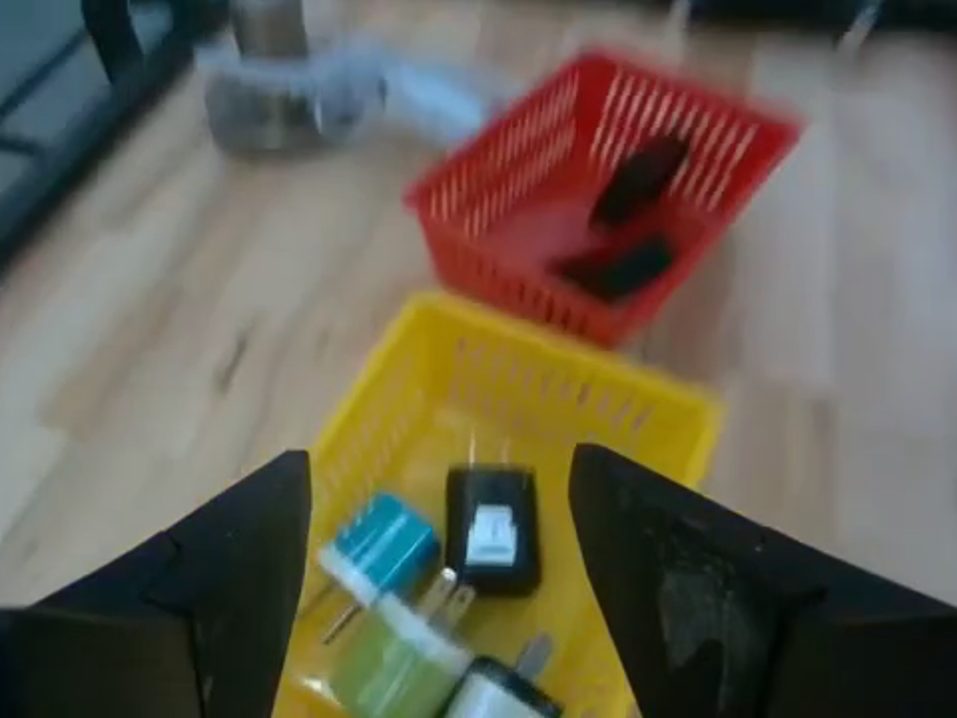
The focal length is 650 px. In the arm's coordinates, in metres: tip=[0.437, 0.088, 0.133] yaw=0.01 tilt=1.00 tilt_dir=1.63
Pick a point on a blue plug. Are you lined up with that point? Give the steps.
Blue plug: pixel (383, 547)
Going straight down, the gripper lands at: (453, 646)
Error right in the image ≈ -0.021 m
Error up in the image ≈ 0.031 m
Image right, in the arm's axes = (cos(yaw), sin(yaw)) = (cos(0.01), sin(0.01)) = (1.000, 0.010)
Image up, in the arm's axes = (-sin(yaw), cos(yaw)) = (-0.010, 1.000)
Move = error right × image right + error up × image up = -0.021 × (1.000, 0.010) + 0.031 × (-0.010, 1.000) = (-0.021, 0.031) m
Goal = tip + move = (0.437, 0.088) + (-0.021, 0.031) = (0.416, 0.119) m
Length of the move = √((-0.021)² + 0.031²) = 0.037 m
Lined up (within 0.02 m)? 0.037 ≥ 0.02, so no
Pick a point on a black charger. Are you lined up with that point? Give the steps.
Black charger: pixel (491, 529)
Going straight down, the gripper lands at: (453, 646)
Error right in the image ≈ 0.015 m
Error up in the image ≈ 0.035 m
Image right, in the arm's axes = (cos(yaw), sin(yaw)) = (cos(0.01), sin(0.01)) = (1.000, 0.010)
Image up, in the arm's axes = (-sin(yaw), cos(yaw)) = (-0.010, 1.000)
Move = error right × image right + error up × image up = 0.015 × (1.000, 0.010) + 0.035 × (-0.010, 1.000) = (0.015, 0.035) m
Goal = tip + move = (0.437, 0.088) + (0.015, 0.035) = (0.452, 0.123) m
Length of the move = √(0.015² + 0.035²) = 0.038 m
Lined up (within 0.02 m)? 0.038 ≥ 0.02, so no
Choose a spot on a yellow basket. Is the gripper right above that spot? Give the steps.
Yellow basket: pixel (623, 431)
Going straight down, the gripper lands at: (453, 646)
Error right in the image ≈ 0.066 m
Error up in the image ≈ 0.071 m
Image right, in the arm's axes = (cos(yaw), sin(yaw)) = (cos(0.01), sin(0.01)) = (1.000, 0.010)
Image up, in the arm's axes = (-sin(yaw), cos(yaw)) = (-0.010, 1.000)
Move = error right × image right + error up × image up = 0.066 × (1.000, 0.010) + 0.071 × (-0.010, 1.000) = (0.065, 0.072) m
Goal = tip + move = (0.437, 0.088) + (0.065, 0.072) = (0.502, 0.160) m
Length of the move = √(0.065² + 0.072²) = 0.097 m
Lined up (within 0.02 m)? 0.097 ≥ 0.02, so no
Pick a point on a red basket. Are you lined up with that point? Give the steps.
Red basket: pixel (712, 120)
Going straight down, the gripper lands at: (453, 646)
Error right in the image ≈ 0.138 m
Error up in the image ≈ 0.227 m
Image right, in the arm's axes = (cos(yaw), sin(yaw)) = (cos(0.01), sin(0.01)) = (1.000, 0.010)
Image up, in the arm's axes = (-sin(yaw), cos(yaw)) = (-0.010, 1.000)
Move = error right × image right + error up × image up = 0.138 × (1.000, 0.010) + 0.227 × (-0.010, 1.000) = (0.136, 0.228) m
Goal = tip + move = (0.437, 0.088) + (0.136, 0.228) = (0.573, 0.316) m
Length of the move = √(0.136² + 0.228²) = 0.265 m
Lined up (within 0.02 m)? 0.265 ≥ 0.02, so no
